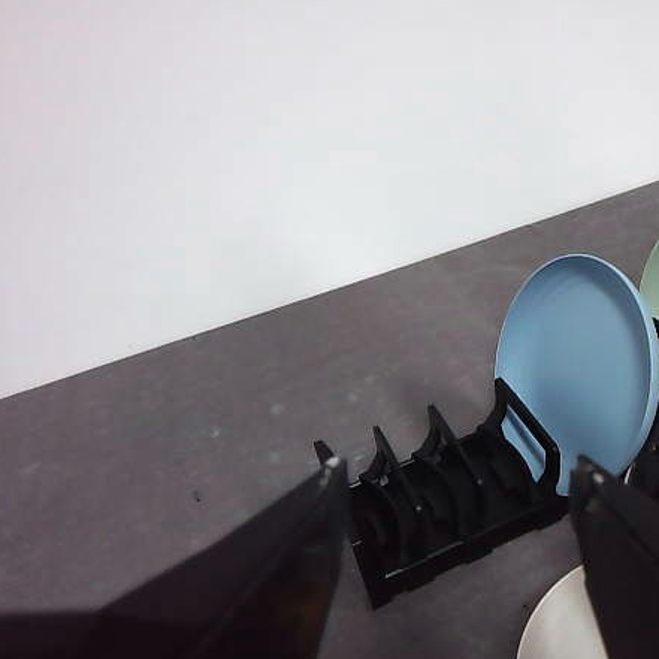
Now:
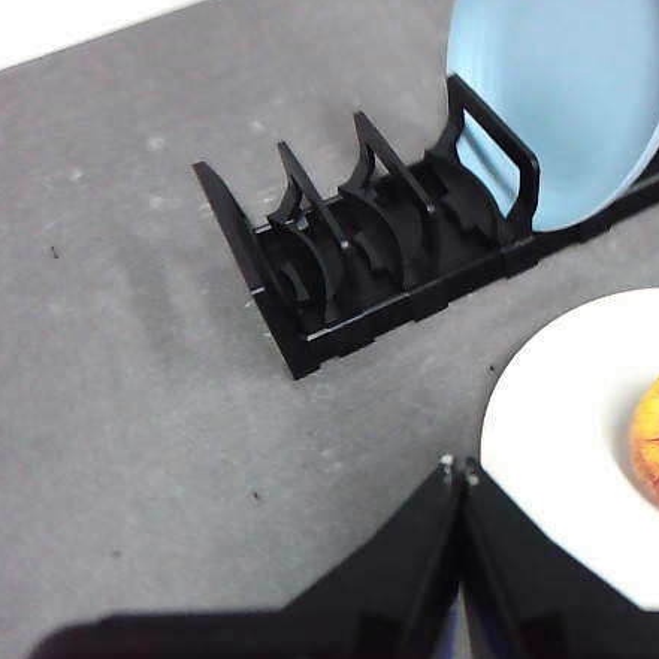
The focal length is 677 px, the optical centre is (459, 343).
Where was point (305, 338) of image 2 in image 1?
[384, 576]
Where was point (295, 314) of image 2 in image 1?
[377, 557]
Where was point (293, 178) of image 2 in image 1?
[382, 452]
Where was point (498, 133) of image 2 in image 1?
[530, 423]
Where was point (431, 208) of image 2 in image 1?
[481, 482]
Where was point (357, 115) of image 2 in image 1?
[430, 407]
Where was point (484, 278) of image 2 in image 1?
[520, 530]
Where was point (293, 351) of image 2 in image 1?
[374, 587]
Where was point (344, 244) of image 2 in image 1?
[417, 507]
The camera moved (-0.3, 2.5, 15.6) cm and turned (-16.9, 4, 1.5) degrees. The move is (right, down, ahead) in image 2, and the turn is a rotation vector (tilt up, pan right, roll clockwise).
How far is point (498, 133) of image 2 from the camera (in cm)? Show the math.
Match in image 1: (530, 423)
Lens distortion: small
With the camera's turn undone = (530, 423) rotated by (16.9, -4, -1.5) degrees = (482, 220)
Parallax in y = 220 - 133 = 87 px
Pixels from centre = 220 - 343 = -123 px
Depth = (focal length · move down - pixels from centre · move ahead) / parallax = (677 · 2.5 - (-123) · 15.6) / 87 = (1692.5 - (-1918.8)) / 87 = 3611.3 / 87 = 41.5 cm
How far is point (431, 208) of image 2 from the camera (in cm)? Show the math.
Match in image 1: (481, 482)
Lens distortion: small
With the camera's turn undone = (481, 482) rotated by (16.9, -4, -1.5) degrees = (434, 280)
Parallax in y = 280 - 208 = 72 px
Pixels from centre = 280 - 343 = -63 px
Depth = (focal length · move down - pixels from centre · move ahead) / parallax = (677 · 2.5 - (-63) · 15.6) / 72 = (1692.5 - (-982.8)) / 72 = 2675.3 / 72 = 37.2 cm
